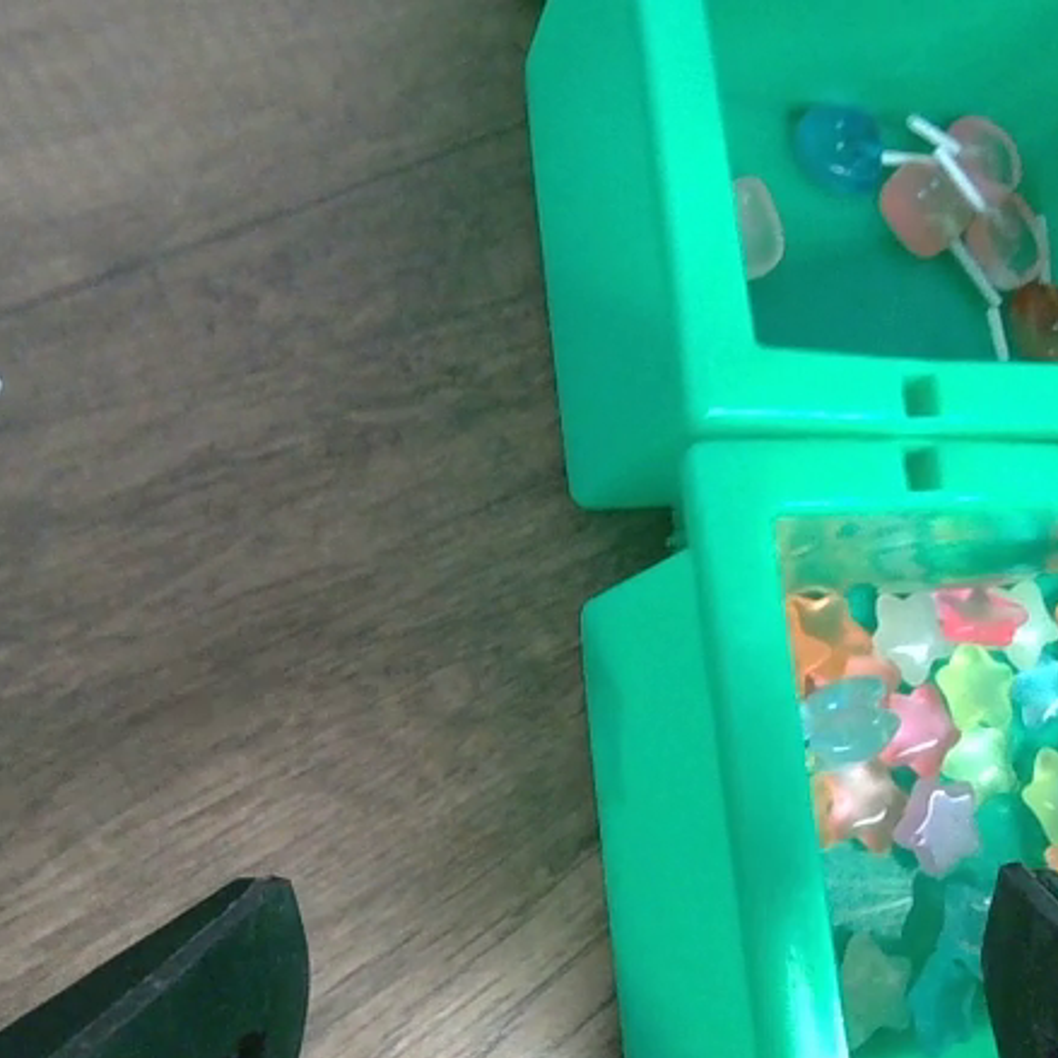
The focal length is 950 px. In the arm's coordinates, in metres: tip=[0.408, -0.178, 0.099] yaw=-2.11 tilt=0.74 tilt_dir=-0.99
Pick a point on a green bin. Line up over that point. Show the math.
Green bin: at (729, 796)
Spot straight below the gripper: (473, 871)
Gap right in the image ≈ 0.014 m
Gap up in the image ≈ 0.013 m
Image right, in the arm's axes = (cos(yaw), sin(yaw)) = (cos(-2.11), sin(-2.11)) = (-0.513, -0.858)
Image up, in the arm's axes = (-sin(yaw), cos(yaw)) = (0.858, -0.513)
Move = gap right · image right + gap up · image up = 0.014 · (-0.513, -0.858) + 0.013 · (0.858, -0.513) = (0.004, -0.019) m
Goal = tip + move = (0.408, -0.178) + (0.004, -0.019) = (0.412, -0.197) m
Length of the move = √(0.004² + (-0.019)²) = 0.019 m
Already lined up (within 0.02 m)? 0.019 < 0.02, so yes
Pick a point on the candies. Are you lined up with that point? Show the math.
Candies: at (945, 724)
Spot straight below the gripper: (473, 871)
Gap right in the image ≈ 0.104 m
Gap up in the image ≈ 0.029 m
Image right, in the arm's axes = (cos(yaw), sin(yaw)) = (cos(-2.11), sin(-2.11)) = (-0.513, -0.858)
Image up, in the arm's axes = (-sin(yaw), cos(yaw)) = (0.858, -0.513)
Move = gap right · image right + gap up · image up = 0.104 · (-0.513, -0.858) + 0.029 · (0.858, -0.513) = (-0.028, -0.104) m
Goal = tip + move = (0.408, -0.178) + (-0.028, -0.104) = (0.380, -0.282) m
Length of the move = √((-0.028)² + (-0.104)²) = 0.108 m
Lined up (within 0.02 m)? 0.108 ≥ 0.02, so no
